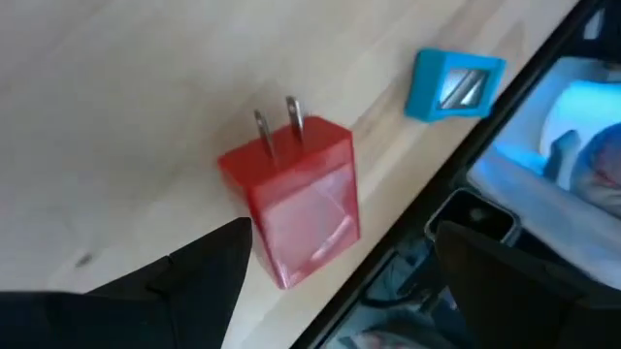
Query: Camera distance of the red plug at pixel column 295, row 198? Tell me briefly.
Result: The camera is 111 mm from the red plug at pixel column 295, row 198.
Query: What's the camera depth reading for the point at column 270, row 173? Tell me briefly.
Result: Estimated at 104 mm.
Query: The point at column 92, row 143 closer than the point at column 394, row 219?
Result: Yes
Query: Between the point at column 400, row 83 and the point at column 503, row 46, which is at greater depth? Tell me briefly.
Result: That's the point at column 503, row 46.
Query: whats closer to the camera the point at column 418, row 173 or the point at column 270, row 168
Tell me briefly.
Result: The point at column 270, row 168, I think.
